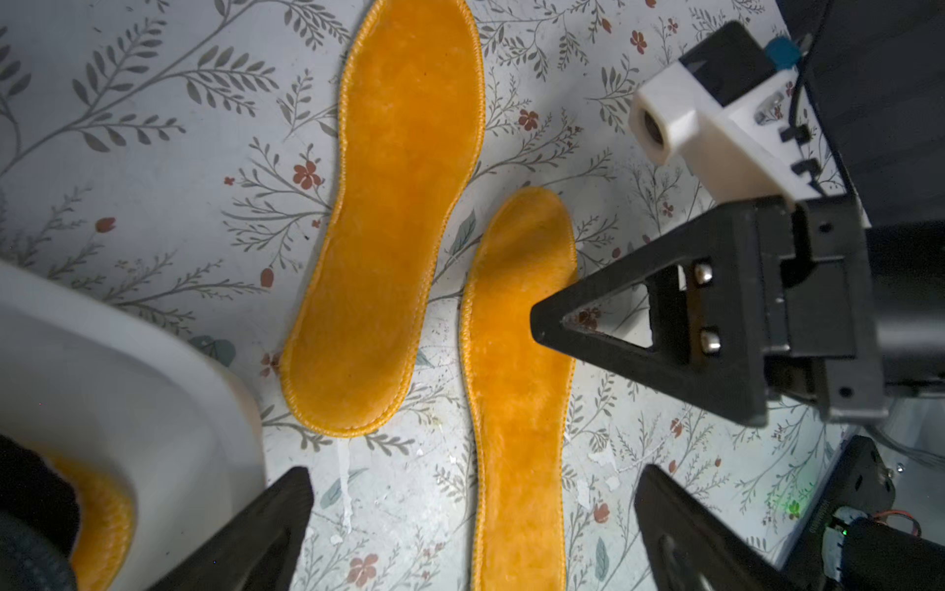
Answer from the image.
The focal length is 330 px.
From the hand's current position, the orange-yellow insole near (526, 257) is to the right.
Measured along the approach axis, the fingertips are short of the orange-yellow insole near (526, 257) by 12 cm.
